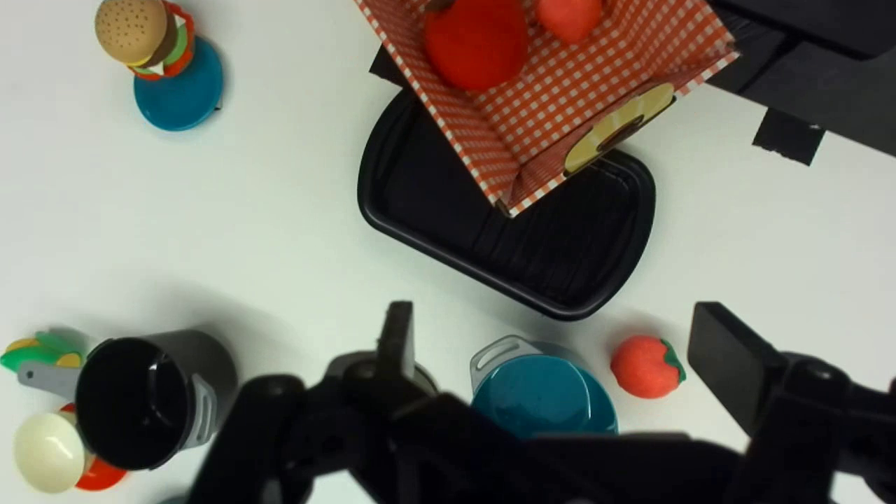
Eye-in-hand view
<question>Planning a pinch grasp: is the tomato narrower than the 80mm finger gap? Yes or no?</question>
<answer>yes</answer>
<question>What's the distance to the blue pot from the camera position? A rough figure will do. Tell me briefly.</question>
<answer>Looks like 406mm.</answer>
